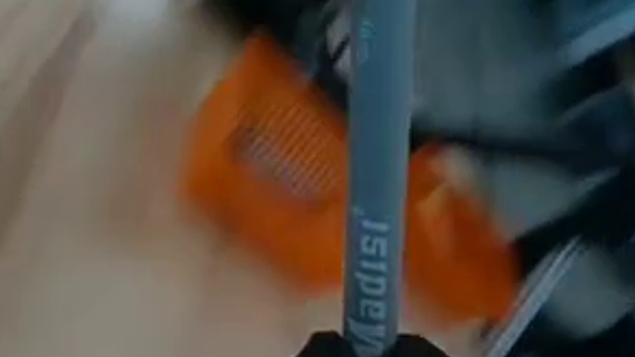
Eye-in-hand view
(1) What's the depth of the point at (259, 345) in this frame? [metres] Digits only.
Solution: 0.426
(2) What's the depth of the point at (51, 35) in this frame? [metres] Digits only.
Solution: 0.407
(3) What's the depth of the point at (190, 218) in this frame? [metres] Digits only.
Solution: 0.430
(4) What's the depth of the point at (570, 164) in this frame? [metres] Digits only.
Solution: 0.655
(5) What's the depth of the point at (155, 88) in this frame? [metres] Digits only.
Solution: 0.464
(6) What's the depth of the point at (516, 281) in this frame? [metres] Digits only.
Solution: 0.721
